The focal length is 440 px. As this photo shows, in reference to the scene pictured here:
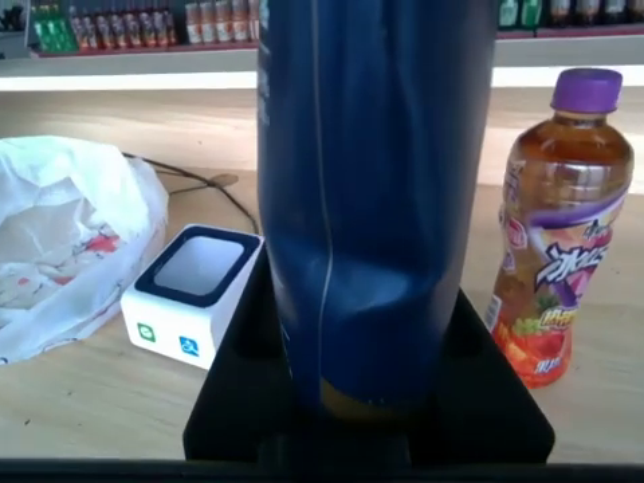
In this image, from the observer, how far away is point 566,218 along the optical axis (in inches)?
9.33

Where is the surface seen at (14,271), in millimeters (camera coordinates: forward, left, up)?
(503, 363, -35)

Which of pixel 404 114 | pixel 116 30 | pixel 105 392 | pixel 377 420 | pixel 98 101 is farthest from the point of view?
pixel 116 30

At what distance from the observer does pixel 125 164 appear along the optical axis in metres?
0.521

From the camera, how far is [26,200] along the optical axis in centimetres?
56.9

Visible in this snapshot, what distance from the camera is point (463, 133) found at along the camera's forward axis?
5.1 centimetres

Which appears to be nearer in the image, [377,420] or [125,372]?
[377,420]

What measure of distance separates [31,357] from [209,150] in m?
0.404

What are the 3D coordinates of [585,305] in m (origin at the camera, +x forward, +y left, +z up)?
(0.395, -0.233, -0.057)

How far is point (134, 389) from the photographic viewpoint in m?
0.353

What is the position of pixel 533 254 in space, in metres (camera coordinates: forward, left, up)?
(0.260, -0.123, -0.008)

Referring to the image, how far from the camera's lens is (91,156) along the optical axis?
52.8 cm

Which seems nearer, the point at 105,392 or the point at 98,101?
the point at 105,392

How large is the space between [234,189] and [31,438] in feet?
1.316

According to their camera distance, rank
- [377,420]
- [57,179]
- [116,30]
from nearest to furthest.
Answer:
[377,420]
[57,179]
[116,30]

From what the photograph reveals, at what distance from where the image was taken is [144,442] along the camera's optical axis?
0.315 metres

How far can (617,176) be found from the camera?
8.81 inches

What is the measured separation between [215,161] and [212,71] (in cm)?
20.8

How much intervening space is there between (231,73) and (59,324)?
1.063 feet

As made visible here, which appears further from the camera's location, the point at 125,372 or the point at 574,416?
the point at 125,372

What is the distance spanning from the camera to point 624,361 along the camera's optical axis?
0.343 m

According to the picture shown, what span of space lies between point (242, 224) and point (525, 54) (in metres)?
0.364

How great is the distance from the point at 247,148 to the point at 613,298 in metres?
0.503
